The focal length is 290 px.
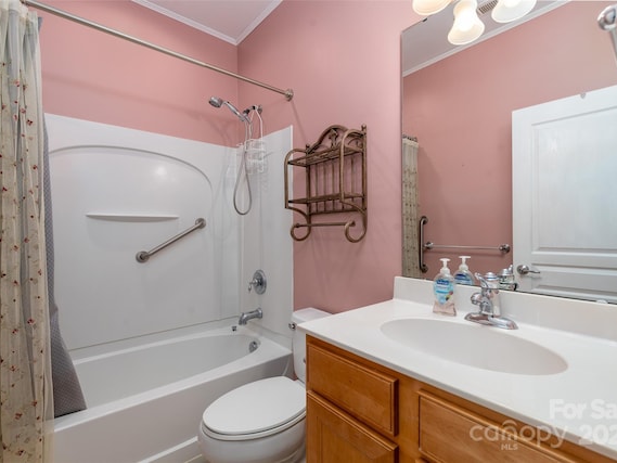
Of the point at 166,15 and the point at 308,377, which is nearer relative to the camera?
the point at 308,377

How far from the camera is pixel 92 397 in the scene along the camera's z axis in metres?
1.70

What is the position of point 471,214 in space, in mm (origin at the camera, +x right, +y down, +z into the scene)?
(630, -67, 1114)

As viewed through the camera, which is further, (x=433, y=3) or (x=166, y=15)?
(x=166, y=15)

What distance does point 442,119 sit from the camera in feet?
3.87

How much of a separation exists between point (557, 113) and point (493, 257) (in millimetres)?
491

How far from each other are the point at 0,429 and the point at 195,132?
185 centimetres

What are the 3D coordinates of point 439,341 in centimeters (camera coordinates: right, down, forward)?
(45, 37, 98)

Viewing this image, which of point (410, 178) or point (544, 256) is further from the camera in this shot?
point (410, 178)

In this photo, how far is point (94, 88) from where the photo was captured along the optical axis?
1.81 meters

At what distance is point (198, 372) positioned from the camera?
206cm

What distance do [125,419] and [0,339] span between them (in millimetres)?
561

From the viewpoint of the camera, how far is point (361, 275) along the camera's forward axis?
4.76 feet

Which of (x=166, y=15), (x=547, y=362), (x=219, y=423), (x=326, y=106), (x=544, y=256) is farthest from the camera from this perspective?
(x=166, y=15)

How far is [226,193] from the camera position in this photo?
2.35 m

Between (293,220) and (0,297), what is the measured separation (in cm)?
132

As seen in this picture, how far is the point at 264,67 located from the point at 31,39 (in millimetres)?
1258

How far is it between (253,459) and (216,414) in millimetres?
216

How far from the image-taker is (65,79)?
1718 mm

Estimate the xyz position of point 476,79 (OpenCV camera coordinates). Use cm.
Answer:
(64, -57, 109)

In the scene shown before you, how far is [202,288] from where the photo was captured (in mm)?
2213

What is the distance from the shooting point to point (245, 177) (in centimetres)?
225

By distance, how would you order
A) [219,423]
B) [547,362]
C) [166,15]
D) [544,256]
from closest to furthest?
[547,362] → [544,256] → [219,423] → [166,15]
